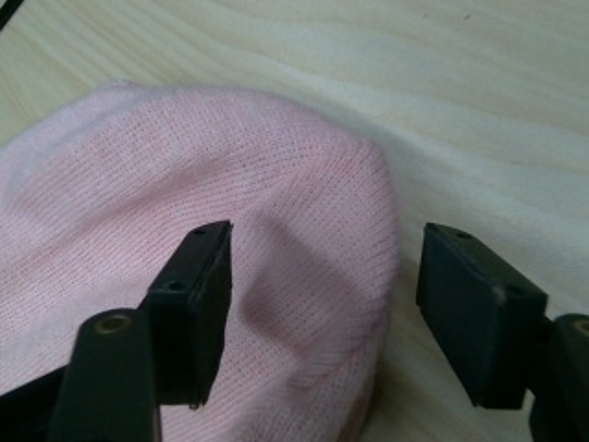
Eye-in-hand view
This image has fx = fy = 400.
Operator: Is the separation between the hat located at column 109, row 212 and the camera under 200 mm?
Robot: yes
Operator: Could you estimate how far pixel column 142, row 155 is from the camera? Tell me briefly.
Robot: The z-distance from the camera to pixel column 142, row 155 is 123 mm.
Operator: please estimate depth for pixel column 146, row 312
Tell me briefly.
Robot: Seen from the camera, pixel column 146, row 312 lies at a depth of 67 mm.
Operator: What is the distance between the camera and pixel column 280, row 181? Tell me briefly.
Robot: The estimated depth of pixel column 280, row 181 from the camera is 98 mm.
Operator: If I'm looking through this camera, how far away is pixel column 304, row 404? Tell me briefly.
Robot: From where the picture was taken, pixel column 304, row 404 is about 83 mm away.
